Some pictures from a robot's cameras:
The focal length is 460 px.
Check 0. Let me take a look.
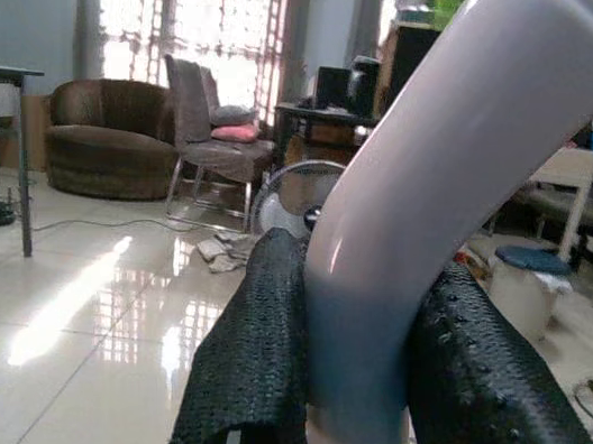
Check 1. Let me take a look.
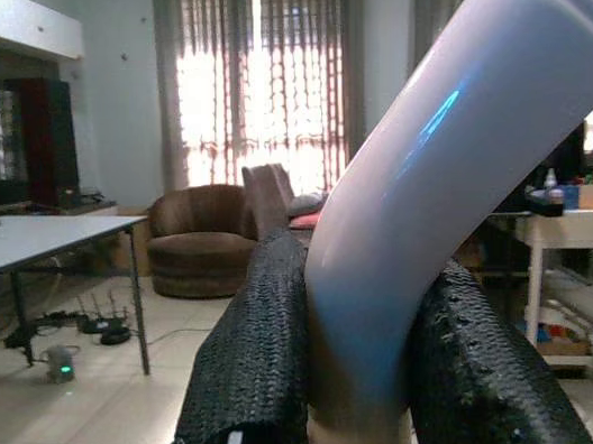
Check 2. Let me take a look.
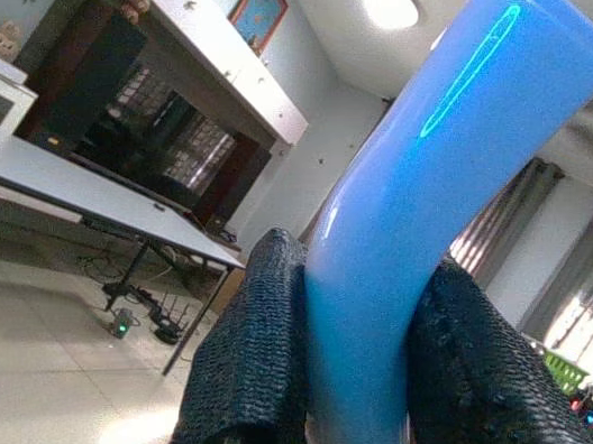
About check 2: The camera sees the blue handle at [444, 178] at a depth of 7.1 cm.
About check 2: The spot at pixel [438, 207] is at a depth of 7.2 cm.
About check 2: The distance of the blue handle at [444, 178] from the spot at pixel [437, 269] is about 1.7 cm.
